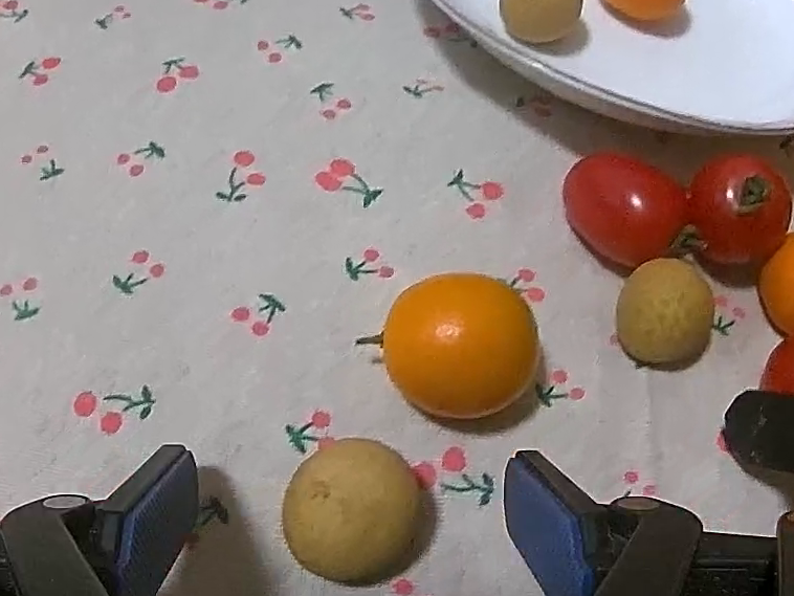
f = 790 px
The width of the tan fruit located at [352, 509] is 3.0 centimetres.
